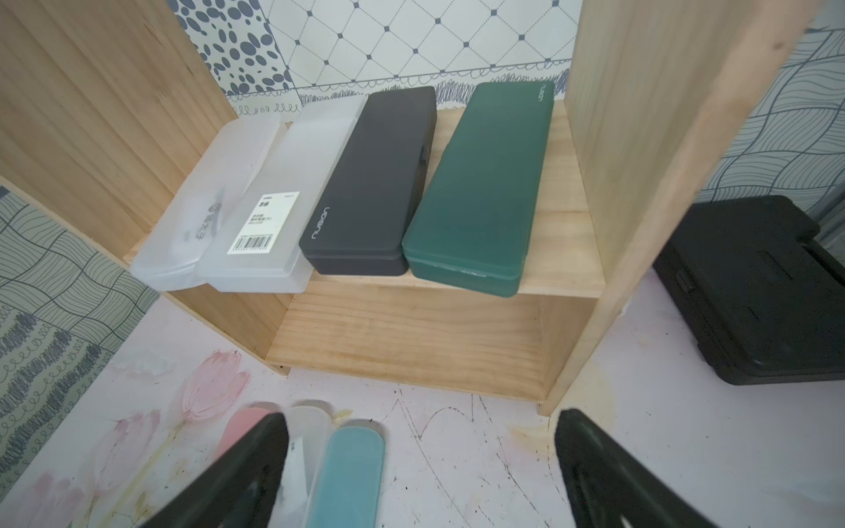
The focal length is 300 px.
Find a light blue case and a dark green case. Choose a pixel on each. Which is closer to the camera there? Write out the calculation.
Light blue case: at (344, 504), depth ≈ 34.3 cm
Dark green case: at (464, 244), depth ≈ 16.8 cm
Compare the depths: 16.8 < 34.3
Answer: dark green case
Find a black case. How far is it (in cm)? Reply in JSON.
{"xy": [350, 243], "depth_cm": 18.1}
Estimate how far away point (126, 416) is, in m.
0.475
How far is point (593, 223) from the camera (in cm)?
19.0
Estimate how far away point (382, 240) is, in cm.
17.8
